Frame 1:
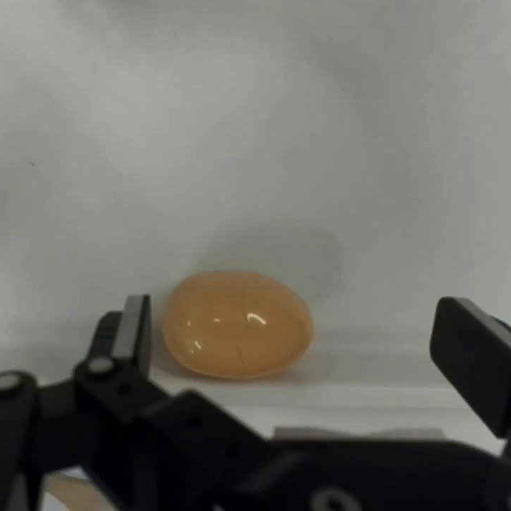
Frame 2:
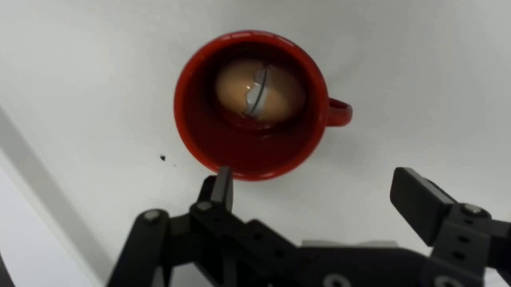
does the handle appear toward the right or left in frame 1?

Left.

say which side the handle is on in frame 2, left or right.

Right.

